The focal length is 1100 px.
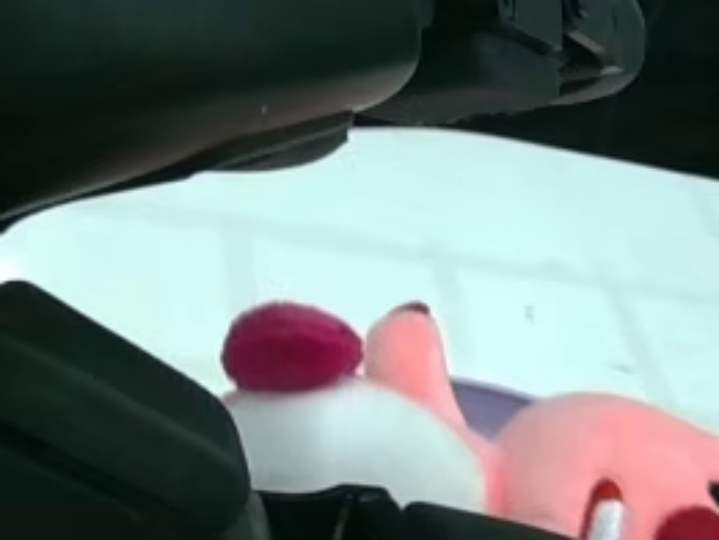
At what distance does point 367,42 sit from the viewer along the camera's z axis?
0.087m

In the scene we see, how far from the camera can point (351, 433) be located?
26.0 centimetres

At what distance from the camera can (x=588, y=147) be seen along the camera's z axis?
0.909 m

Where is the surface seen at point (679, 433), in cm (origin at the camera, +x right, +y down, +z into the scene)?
(8.3, 4.3, 27.7)

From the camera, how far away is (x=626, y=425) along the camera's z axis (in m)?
0.274

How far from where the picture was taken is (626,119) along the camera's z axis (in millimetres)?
900

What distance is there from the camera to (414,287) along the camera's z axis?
0.481 meters

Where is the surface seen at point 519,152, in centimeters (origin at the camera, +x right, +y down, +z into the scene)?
(8.9, -6.4, 60.8)

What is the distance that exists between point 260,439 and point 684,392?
0.275m

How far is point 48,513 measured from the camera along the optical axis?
90mm

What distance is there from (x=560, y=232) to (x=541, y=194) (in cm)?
3.4

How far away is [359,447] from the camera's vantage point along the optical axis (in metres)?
0.258

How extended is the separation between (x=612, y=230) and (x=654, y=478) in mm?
328

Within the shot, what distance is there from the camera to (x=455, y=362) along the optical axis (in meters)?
0.447

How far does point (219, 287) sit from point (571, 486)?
0.220 m

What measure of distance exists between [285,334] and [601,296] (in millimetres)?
283

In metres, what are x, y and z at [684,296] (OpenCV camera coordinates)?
(0.163, 0.013, 0.538)
